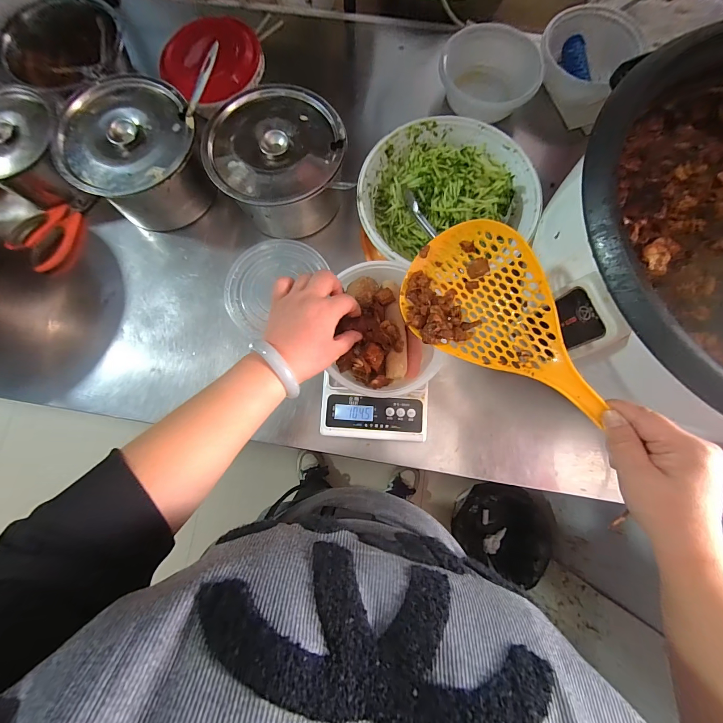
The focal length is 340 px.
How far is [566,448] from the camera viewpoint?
0.480 metres

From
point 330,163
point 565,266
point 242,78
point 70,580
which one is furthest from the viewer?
point 242,78

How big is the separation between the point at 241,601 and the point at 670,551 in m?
0.290

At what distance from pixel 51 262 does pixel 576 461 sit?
85.2 cm

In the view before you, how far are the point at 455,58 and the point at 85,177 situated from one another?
25.41 inches

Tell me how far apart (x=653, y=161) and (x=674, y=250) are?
0.354 ft

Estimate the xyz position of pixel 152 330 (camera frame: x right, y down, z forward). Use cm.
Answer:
(-32.6, -4.8, 52.7)

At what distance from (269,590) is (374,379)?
0.254m

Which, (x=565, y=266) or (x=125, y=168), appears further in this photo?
(x=125, y=168)

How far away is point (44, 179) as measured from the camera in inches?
20.64

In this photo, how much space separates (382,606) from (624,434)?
0.227 metres

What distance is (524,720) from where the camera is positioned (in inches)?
5.81

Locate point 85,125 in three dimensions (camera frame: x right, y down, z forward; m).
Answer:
(-0.391, -0.334, 0.478)

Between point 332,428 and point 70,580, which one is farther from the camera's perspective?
point 332,428

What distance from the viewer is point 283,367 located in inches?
12.41

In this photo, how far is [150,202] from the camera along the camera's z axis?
50.0 cm

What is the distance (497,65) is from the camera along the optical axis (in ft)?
1.995

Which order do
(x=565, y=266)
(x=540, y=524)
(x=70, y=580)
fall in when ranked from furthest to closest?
(x=540, y=524)
(x=565, y=266)
(x=70, y=580)

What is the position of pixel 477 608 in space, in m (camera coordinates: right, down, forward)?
(0.066, 0.140, 0.192)

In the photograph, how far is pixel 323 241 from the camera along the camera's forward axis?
636mm

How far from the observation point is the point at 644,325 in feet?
0.909

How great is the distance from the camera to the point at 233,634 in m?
0.148

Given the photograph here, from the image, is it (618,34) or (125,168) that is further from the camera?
(618,34)
